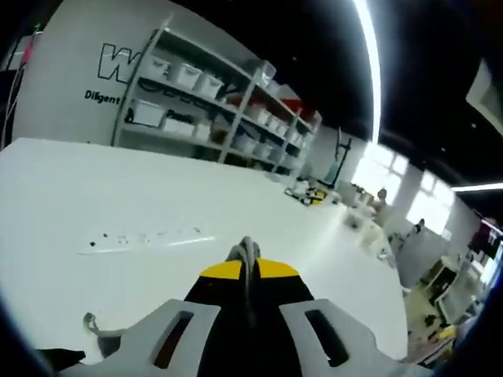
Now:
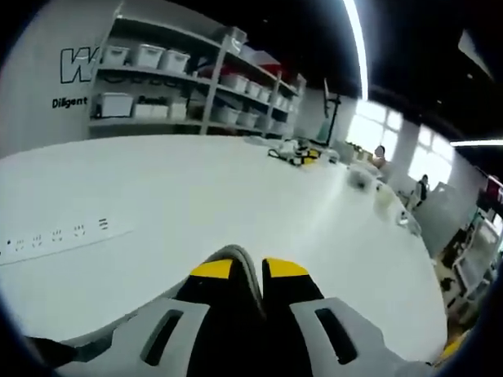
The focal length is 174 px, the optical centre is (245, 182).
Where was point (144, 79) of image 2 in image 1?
[176, 94]
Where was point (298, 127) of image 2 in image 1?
[307, 163]
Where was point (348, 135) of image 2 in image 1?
[353, 177]
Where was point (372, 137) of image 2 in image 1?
[377, 180]
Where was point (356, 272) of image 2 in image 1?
[338, 276]
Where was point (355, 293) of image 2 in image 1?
[337, 285]
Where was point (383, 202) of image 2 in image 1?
[369, 240]
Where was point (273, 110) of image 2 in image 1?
[288, 145]
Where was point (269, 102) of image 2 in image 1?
[285, 137]
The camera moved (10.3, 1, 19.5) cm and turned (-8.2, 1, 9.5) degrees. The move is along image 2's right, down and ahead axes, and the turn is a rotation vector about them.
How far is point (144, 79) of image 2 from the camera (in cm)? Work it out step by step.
Match in image 1: (176, 94)
Lens distortion: too large to triangulate
Estimated depth ~ 173.7 cm
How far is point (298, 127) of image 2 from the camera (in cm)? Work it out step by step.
Match in image 1: (307, 163)
Lens distortion: small
Without the rotation = (307, 163) rotated by (8.2, -1, -9.5) degrees = (299, 127)
Disparity in x = 299 - 298 = 1 px, too small to triangulate
Estimated depth ~ 497.6 cm
